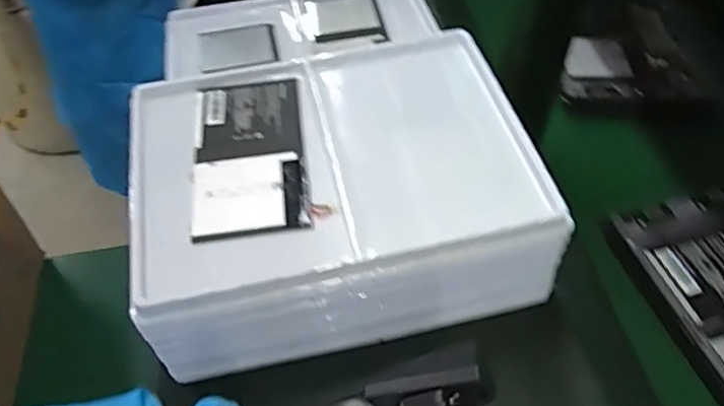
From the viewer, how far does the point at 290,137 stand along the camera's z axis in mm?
523

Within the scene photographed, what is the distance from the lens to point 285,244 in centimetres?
45.7

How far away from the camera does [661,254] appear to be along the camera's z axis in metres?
0.550

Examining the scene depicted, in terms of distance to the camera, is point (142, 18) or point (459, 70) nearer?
point (459, 70)

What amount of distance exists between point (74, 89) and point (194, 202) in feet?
2.012

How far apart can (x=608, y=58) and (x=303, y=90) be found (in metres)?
0.413

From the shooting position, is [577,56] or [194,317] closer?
[194,317]

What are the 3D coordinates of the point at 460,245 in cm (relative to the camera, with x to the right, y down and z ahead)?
(7.2, 3.1, 45.1)

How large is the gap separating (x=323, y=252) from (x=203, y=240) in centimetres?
9.6

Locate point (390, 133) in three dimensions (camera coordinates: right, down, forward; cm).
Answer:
(2.7, -6.5, 57.8)

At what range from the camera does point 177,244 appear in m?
0.467

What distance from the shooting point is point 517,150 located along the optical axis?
1.879 feet

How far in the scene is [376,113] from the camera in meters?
0.576

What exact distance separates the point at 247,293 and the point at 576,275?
30.1 cm

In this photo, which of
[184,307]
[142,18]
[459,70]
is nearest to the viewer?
[184,307]

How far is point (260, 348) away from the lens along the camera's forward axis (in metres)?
0.492

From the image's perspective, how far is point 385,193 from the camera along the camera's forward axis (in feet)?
1.908

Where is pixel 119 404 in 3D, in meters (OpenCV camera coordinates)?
(-0.143, 0.119, 0.365)

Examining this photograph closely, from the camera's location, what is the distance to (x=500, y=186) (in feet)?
1.883

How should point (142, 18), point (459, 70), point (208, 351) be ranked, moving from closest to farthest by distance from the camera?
point (208, 351), point (459, 70), point (142, 18)

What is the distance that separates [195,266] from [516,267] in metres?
0.243

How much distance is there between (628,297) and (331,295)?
0.865 ft

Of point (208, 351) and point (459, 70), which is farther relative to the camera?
point (459, 70)
